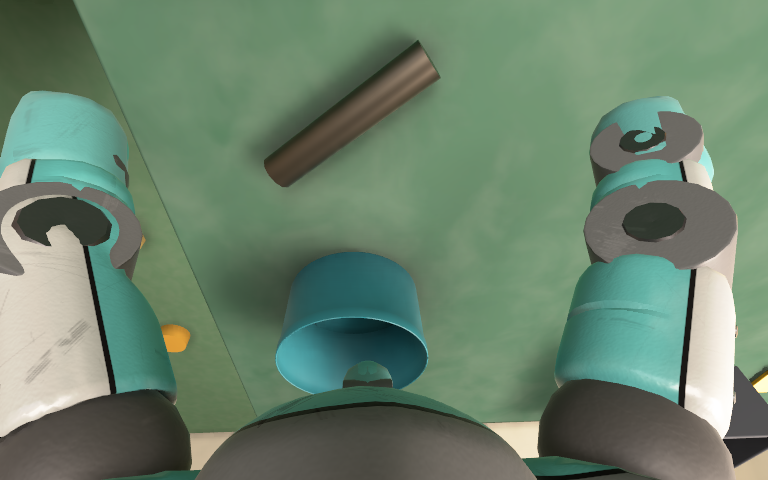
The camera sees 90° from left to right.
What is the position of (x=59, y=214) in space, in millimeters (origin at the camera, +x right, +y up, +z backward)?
(-55, 4, -65)

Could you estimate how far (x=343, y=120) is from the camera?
18.7cm

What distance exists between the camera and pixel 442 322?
13.02 inches

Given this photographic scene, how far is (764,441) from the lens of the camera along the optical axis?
31.5cm

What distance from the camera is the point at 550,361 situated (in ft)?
1.249

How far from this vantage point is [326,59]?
186 millimetres

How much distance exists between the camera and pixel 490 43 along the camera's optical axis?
18.4 centimetres

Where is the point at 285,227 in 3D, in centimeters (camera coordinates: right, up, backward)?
(-6.5, 0.8, -25.4)

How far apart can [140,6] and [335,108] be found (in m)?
0.093

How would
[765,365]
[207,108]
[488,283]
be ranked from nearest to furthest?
[207,108], [488,283], [765,365]

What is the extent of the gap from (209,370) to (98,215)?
1928mm

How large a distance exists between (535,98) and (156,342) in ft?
0.672

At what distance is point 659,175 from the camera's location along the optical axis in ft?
0.249

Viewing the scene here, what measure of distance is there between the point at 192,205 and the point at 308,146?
0.096m

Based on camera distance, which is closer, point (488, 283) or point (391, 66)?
point (391, 66)

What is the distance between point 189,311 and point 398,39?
1.531m

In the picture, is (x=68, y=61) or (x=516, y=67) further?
(x=68, y=61)

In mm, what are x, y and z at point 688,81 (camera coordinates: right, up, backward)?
(159, 83, -201)

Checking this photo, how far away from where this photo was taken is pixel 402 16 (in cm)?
17.5

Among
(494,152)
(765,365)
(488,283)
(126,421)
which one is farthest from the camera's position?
(765,365)

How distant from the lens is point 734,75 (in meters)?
0.200

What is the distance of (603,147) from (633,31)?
140 mm

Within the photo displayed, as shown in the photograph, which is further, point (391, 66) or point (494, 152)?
point (494, 152)
